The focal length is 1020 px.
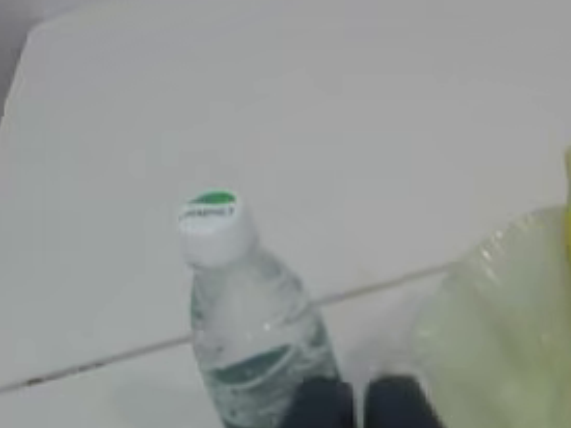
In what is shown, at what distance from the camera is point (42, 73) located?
1.027 metres

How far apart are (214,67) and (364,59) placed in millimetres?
147

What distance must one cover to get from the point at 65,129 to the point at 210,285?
537mm

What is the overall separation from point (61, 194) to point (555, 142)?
1.275 ft

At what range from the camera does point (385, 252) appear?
65.2 centimetres

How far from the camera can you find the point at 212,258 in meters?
0.406

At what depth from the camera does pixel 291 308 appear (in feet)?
1.411

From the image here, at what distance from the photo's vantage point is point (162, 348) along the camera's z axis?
637mm

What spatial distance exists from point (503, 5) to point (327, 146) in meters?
0.236

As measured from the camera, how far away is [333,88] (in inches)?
33.37

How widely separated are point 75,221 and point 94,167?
0.075 metres

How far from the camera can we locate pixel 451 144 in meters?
0.733

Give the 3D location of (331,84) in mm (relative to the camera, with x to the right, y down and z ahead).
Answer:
(38, -109, 854)

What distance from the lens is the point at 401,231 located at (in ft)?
2.184

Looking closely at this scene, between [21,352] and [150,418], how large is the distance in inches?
5.09

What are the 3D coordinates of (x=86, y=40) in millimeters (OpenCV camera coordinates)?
(-207, -181, 1071)

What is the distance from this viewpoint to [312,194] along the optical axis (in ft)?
2.393

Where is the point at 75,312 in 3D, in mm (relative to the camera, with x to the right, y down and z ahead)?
(-139, 65, 692)
